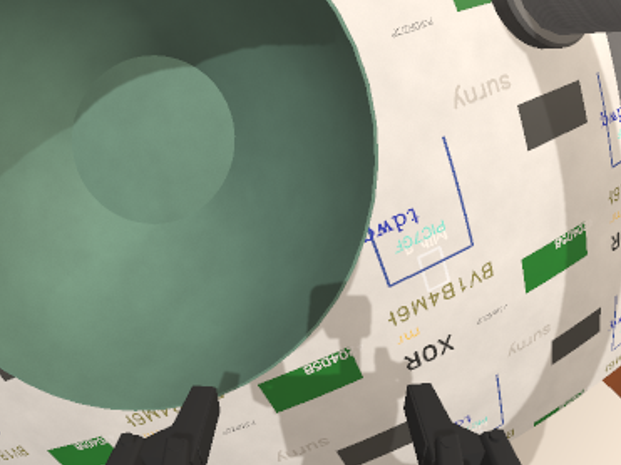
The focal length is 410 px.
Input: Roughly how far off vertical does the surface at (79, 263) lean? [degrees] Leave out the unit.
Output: 36
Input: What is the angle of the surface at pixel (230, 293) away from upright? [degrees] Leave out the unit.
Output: 24
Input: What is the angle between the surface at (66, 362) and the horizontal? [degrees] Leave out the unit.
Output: 84
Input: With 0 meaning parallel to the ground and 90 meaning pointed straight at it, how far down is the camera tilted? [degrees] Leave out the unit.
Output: 69
